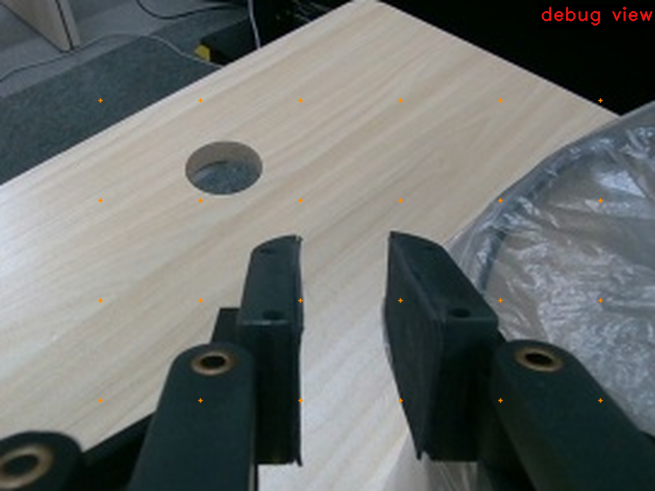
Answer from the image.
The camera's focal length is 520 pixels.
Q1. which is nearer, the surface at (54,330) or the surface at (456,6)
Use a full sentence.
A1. Of the surface at (456,6) and the surface at (54,330), the one nearer the lens is the surface at (54,330).

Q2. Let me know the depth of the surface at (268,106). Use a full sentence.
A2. Seen from the camera, the surface at (268,106) lies at a depth of 38.5 centimeters.

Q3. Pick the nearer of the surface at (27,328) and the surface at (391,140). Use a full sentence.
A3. Looking at the surface at (27,328) and the surface at (391,140), what sits nearer the lens is the surface at (27,328).

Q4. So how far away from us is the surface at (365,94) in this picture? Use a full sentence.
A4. Seen from the camera, the surface at (365,94) lies at a depth of 40.3 centimeters.

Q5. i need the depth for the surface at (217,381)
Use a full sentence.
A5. From where the picture was taken, the surface at (217,381) is about 6.7 centimeters away.

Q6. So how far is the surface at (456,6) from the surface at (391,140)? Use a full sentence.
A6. The distance of the surface at (456,6) from the surface at (391,140) is about 91.3 centimeters.

